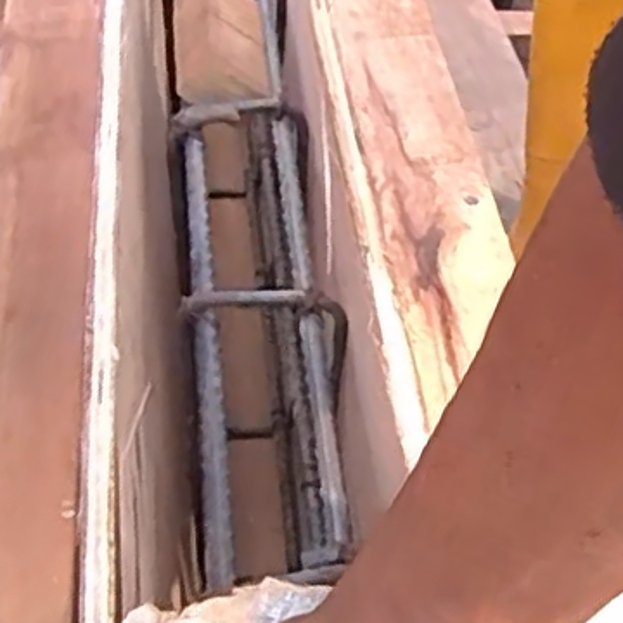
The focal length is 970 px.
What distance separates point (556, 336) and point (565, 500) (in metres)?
0.038

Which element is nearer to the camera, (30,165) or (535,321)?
(535,321)

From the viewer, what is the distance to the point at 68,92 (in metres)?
0.513

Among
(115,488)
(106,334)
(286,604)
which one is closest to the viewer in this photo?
(286,604)

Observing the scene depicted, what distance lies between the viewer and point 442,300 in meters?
0.428

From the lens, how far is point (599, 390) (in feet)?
0.578

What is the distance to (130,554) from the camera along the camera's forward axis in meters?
0.366

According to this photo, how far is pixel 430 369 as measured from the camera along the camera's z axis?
0.407 m

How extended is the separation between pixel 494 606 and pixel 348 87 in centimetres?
34.5

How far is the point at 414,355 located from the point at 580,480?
0.219 metres

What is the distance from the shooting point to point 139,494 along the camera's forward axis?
1.269 feet

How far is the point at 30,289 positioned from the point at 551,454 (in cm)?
29.9

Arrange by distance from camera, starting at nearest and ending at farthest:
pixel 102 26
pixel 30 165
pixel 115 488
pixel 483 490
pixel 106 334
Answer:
pixel 483 490
pixel 115 488
pixel 106 334
pixel 30 165
pixel 102 26

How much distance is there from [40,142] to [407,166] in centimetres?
18.6

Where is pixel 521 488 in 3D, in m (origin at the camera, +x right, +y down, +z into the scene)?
(0.045, 0.038, 0.206)

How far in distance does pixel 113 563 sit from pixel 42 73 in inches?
11.20

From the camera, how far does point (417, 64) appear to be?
20.99 inches

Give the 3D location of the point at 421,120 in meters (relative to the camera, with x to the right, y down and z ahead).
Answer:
(0.058, -0.101, 0.504)

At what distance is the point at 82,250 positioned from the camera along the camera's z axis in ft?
1.466

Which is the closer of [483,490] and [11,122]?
[483,490]

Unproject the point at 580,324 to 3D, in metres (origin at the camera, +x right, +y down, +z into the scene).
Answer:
(0.050, 0.002, 0.176)

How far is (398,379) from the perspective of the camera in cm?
40.6

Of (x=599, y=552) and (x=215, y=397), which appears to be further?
(x=215, y=397)
